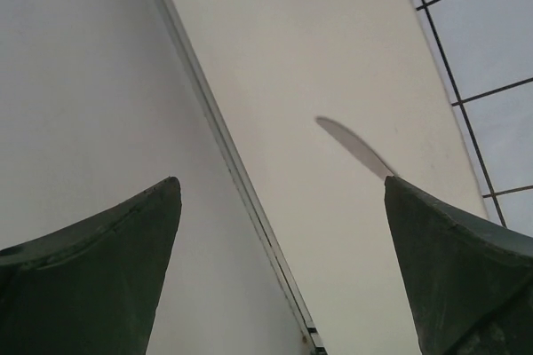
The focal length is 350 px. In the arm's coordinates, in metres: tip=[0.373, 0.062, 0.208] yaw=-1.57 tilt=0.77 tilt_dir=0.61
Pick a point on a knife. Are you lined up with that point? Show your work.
Knife: at (344, 135)
Going straight down, the gripper lands at: (387, 112)
Error right in the picture ~ -0.039 m
Error up in the picture ~ -0.025 m
Picture right, in the arm's axes = (cos(yaw), sin(yaw)) = (cos(-1.57), sin(-1.57)) = (0.001, -1.000)
Picture up, in the arm's axes = (-sin(yaw), cos(yaw)) = (1.000, 0.001)
Move = error right * picture right + error up * picture up = -0.039 * (0.001, -1.000) + (-0.025) * (1.000, 0.001) = (-0.025, 0.039) m
Goal = tip + move = (0.373, 0.062) + (-0.025, 0.039) = (0.348, 0.101) m
Length of the move = sqrt((-0.025)**2 + 0.039**2) = 0.046 m
Lined up (within 0.02 m)? 0.046 >= 0.02, so no
